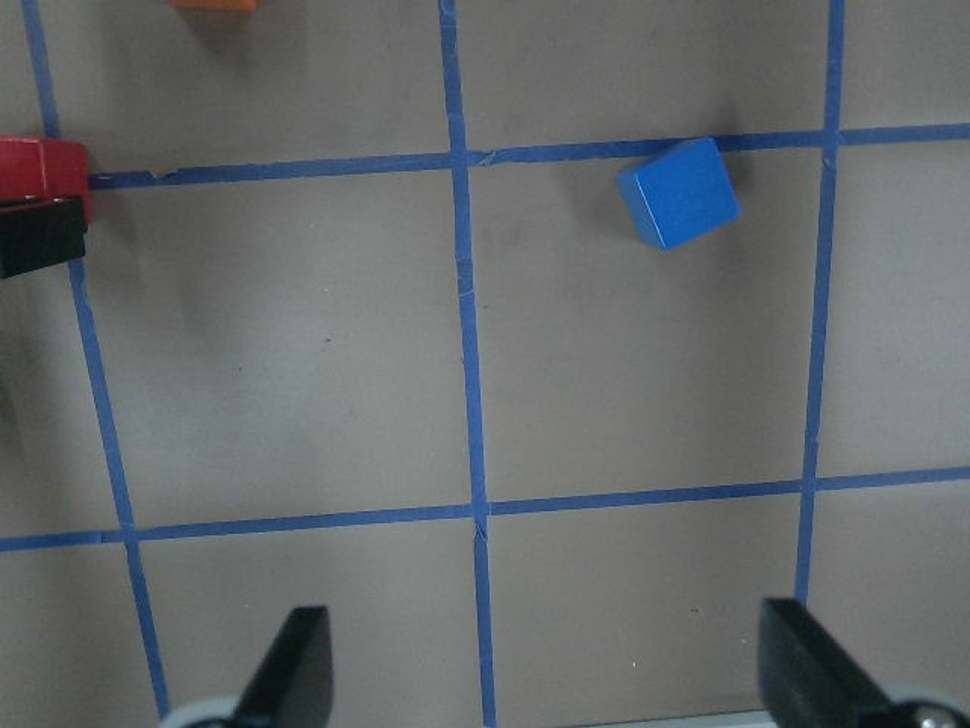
To center on the blue block at 678,196, the arm must translate right.
The fingertips would draw level with the blue block at 678,196 after a forward move of 25.7 centimetres.
To line the gripper up with the red block at 38,167, it should move 26.0 centimetres left and 14.2 centimetres up.
Moving straight along its axis, the tool tip reaches the level of the red block at 38,167 after 23.6 centimetres.
